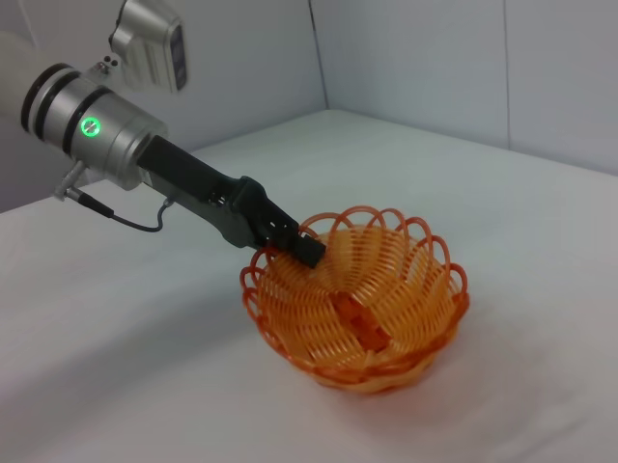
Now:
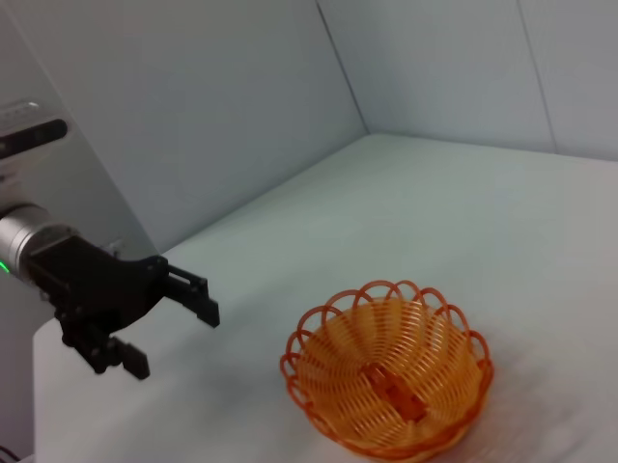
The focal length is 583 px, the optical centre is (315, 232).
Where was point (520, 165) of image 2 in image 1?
[474, 155]
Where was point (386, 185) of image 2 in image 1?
[340, 155]
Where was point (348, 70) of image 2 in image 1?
[320, 40]
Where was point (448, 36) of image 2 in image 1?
[428, 17]
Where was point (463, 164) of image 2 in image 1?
[418, 147]
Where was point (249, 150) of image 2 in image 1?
[206, 97]
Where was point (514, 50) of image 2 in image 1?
[490, 40]
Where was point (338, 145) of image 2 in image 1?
[297, 113]
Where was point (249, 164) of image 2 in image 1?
[203, 111]
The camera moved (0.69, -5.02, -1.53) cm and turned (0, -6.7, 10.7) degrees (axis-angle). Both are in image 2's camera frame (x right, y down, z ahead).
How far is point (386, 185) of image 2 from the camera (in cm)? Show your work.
Same point in image 1: (340, 155)
Lens distortion: small
Without the rotation = (340, 155) rotated by (0, 6.7, -10.7) degrees = (394, 144)
Parallax in y = 144 - 185 = -41 px
Pixels from centre = 144 - 232 = -88 px
Depth = (focal length * move down - pixels from centre * move ahead) / parallax = (583 * (-5.02) - (-88) * (-1.53)) / (-41) = (-2926.66 - 134.64) / (-41) = -3061.3 / (-41) = 74.7 cm
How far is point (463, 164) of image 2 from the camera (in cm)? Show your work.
Same point in image 1: (418, 147)
Lens distortion: small
Without the rotation = (418, 147) rotated by (0, 6.7, -10.7) degrees = (471, 120)
Parallax in y = 120 - 164 = -44 px
Pixels from centre = 120 - 232 = -112 px
Depth = (focal length * move down - pixels from centre * move ahead) / parallax = (583 * (-5.02) - (-112) * (-1.53)) / (-44) = (-2926.66 - 171.36) / (-44) = -3098.02 / (-44) = 70.4 cm
